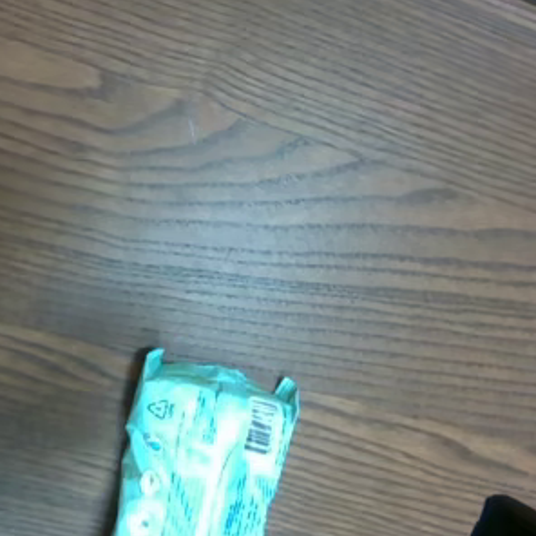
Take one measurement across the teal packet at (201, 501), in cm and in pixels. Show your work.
Physical size ≈ 6.7 cm
Opposite edges: (123, 483), (266, 516)
Size in pixels = √((266 - 123)² + (516 - 483)²) = 147 px
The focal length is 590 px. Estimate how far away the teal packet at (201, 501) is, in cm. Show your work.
Depth = focal length · physical size / size in pixels = 590 · 6.7 / 147 = 26.9 cm
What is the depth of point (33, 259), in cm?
27.1
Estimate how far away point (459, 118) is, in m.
0.300
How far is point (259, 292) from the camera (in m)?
0.290
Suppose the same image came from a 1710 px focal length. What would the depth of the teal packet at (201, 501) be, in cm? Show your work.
Depth = focal length · physical size / size in pixels = 1710 · 6.7 / 147 = 77.9 cm
